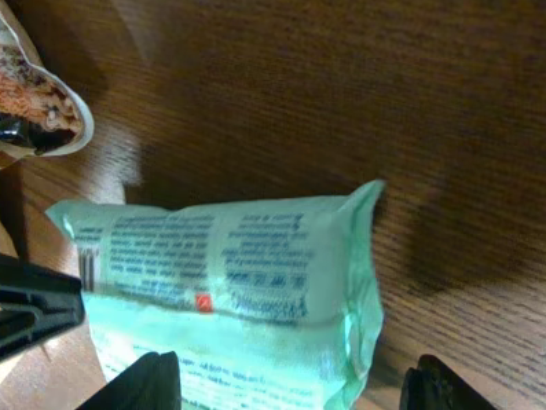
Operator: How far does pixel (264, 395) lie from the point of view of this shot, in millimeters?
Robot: Close to 104 millimeters.
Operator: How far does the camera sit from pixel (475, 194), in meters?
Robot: Close to 0.098 meters.
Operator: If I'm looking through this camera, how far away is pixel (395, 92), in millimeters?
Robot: It's roughly 102 millimeters from the lens.
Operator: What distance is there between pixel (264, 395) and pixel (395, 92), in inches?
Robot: About 3.0 inches apart.
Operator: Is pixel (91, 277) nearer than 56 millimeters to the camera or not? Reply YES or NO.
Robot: NO
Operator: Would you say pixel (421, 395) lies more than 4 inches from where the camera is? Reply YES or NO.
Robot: NO
